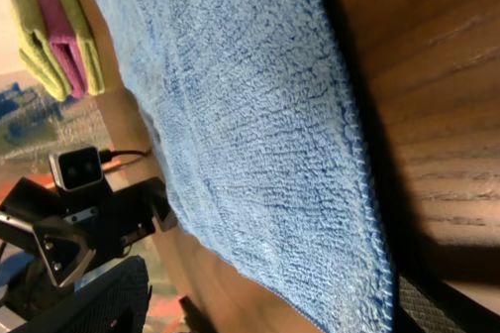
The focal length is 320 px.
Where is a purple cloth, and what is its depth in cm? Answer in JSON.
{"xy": [61, 37], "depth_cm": 46.9}
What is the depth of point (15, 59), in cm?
103.8
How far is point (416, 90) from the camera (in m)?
0.066
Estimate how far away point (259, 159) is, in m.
0.136
